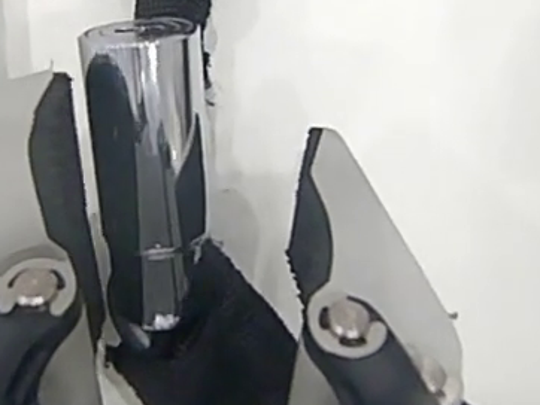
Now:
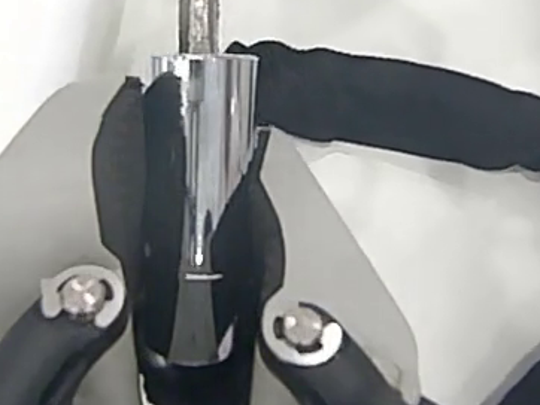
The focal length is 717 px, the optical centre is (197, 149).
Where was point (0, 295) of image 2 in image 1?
moved
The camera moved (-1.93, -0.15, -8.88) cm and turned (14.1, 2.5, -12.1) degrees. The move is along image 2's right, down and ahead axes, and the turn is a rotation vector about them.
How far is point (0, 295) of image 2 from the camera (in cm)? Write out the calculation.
In image 1: it moved, so can't triangulate
Depth ~ 8.4 cm
